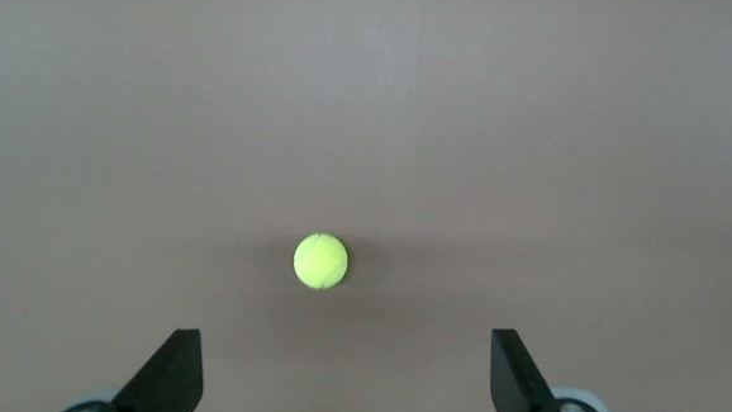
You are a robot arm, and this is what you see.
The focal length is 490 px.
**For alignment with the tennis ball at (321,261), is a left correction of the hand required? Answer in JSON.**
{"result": true}

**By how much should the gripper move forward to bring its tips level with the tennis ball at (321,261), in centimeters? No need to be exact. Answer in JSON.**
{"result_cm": 42}

